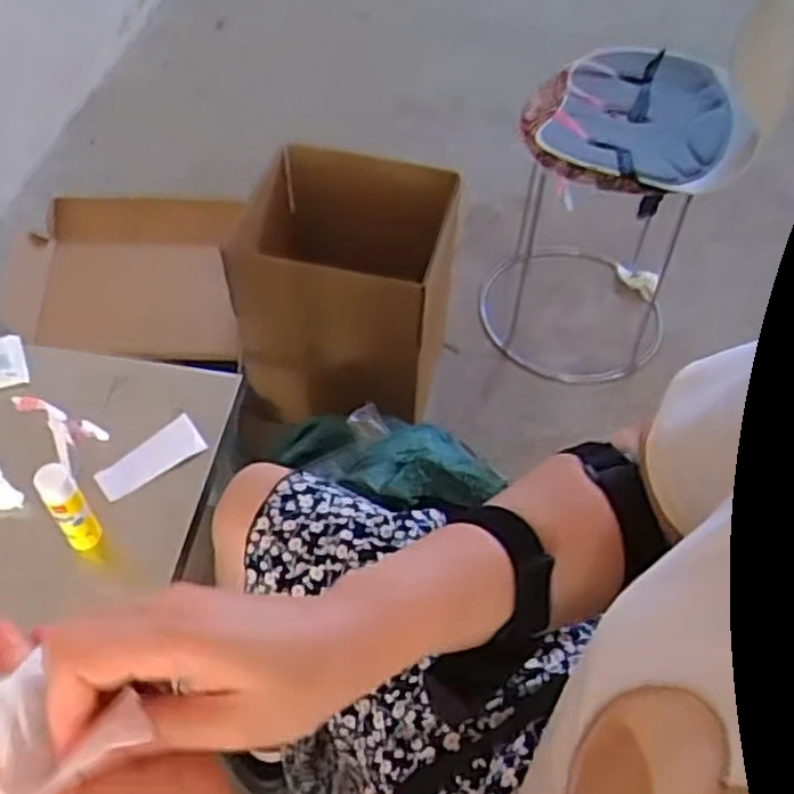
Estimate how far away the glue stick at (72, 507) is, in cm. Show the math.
Endpoints: (43, 465), (93, 550)
Real size ≈ 9.0 cm
Apparent size = √((93 − 43)² + (550 − 465)²) = 99 px
Focal length ≈ 810 px
Depth = focal length × real size / apparent size = 810 × 9.0 / 99 = 73.6 cm
